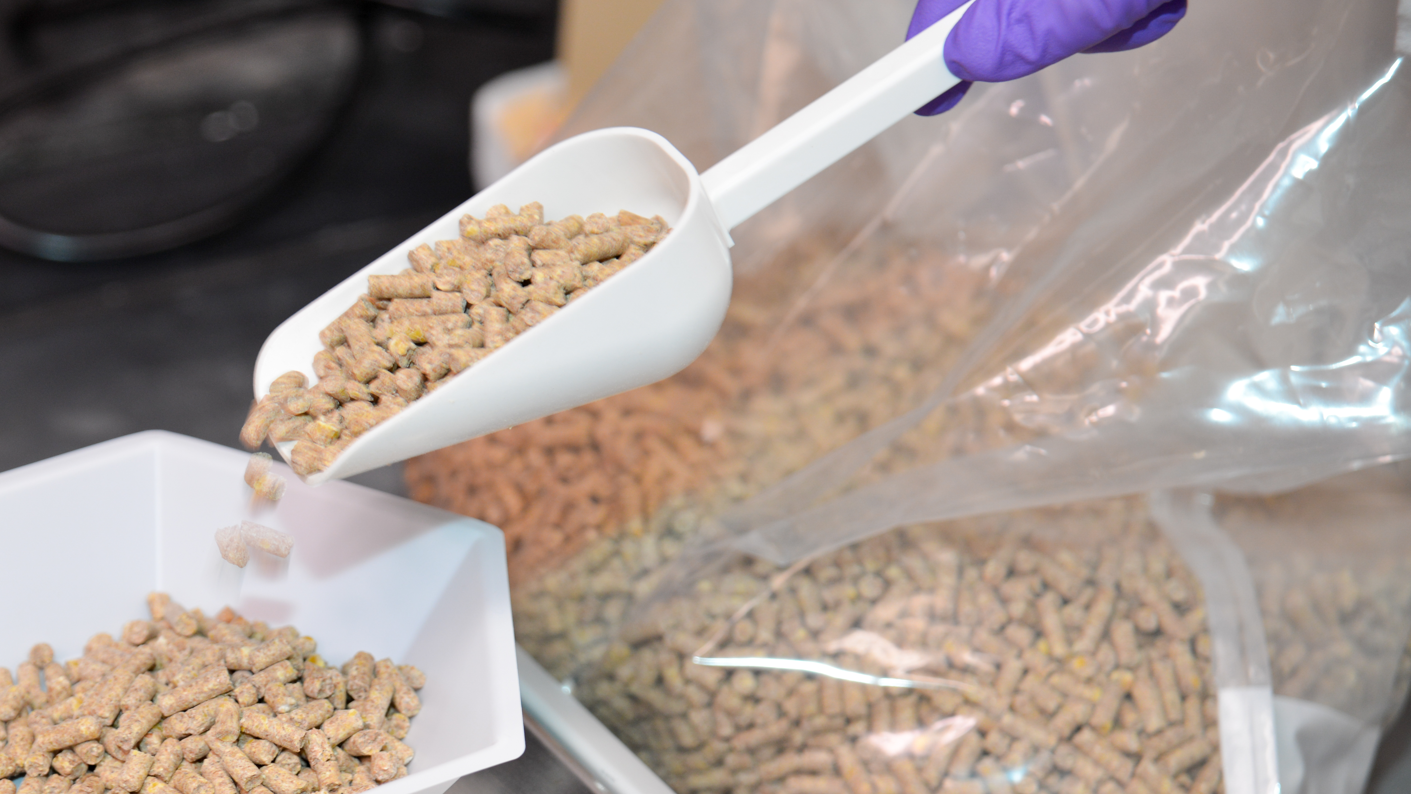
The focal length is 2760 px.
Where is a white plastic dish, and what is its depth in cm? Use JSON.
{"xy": [92, 586], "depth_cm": 58.5}
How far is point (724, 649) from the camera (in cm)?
62.0
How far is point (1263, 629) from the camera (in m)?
0.61
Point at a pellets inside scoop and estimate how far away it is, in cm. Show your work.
Location: (441, 322)
Endpoints: (247, 442), (659, 219)
Apparent size = sqrt((659 - 247)**2 + (442 - 219)**2) = 468 px
True size ~ 9.3 cm
Depth = focal length * true size / apparent size = 2760 * 9.3 / 468 = 54.8 cm
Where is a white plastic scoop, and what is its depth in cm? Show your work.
Location: (643, 291)
Endpoints: (284, 452), (964, 6)
Apparent size = sqrt((964 - 284)**2 + (452 - 6)**2) = 813 px
True size ~ 15.7 cm
Depth = focal length * true size / apparent size = 2760 * 15.7 / 813 = 53.3 cm
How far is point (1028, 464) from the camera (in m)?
0.61
